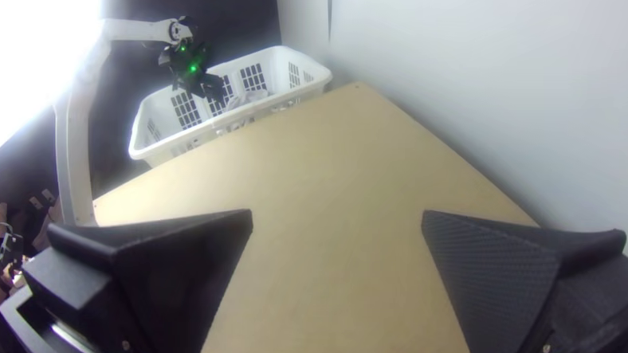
Is the surface at (208, 1) nearer to the point the photo was taken from than the surface at (208, 343)?
No

What is the distance between the surface at (208, 343) and the surface at (123, 209), measured point to point? Report lengths in mm.
Taking depth into account, the surface at (208, 343) and the surface at (123, 209) are 337 millimeters apart.

From the camera's point of view, is the surface at (304, 249) or the surface at (443, 251) farther away?
Checking the surface at (443, 251) against the surface at (304, 249), the farther from the camera turns out to be the surface at (304, 249).

Taking 800 millimeters as the threshold, is the surface at (274, 301) beyond it from the camera?
No

From where the camera is, is the surface at (123, 209) the more distant one compared to the surface at (516, 45)?
Yes

The surface at (516, 45) is how far from the surface at (208, 1)? Report lengths in mm.
The distance separating the surface at (208, 1) and the surface at (516, 45) is roughly 1333 millimeters.

